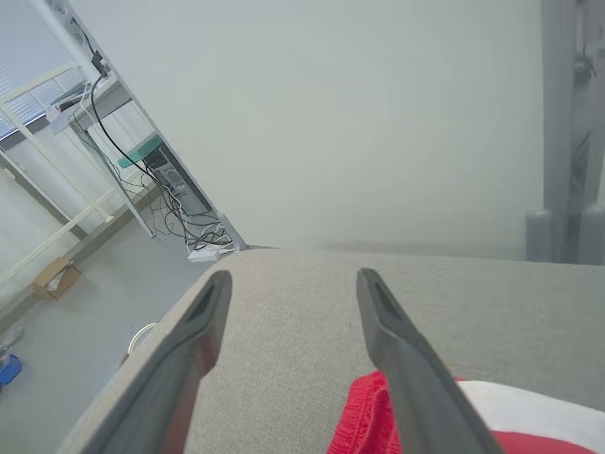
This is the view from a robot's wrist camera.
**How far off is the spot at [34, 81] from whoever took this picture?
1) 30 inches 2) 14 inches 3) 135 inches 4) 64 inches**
4

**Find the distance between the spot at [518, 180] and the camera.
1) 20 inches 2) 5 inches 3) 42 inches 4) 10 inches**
1

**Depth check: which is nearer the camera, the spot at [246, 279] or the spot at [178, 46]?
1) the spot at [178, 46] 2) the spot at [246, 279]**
2

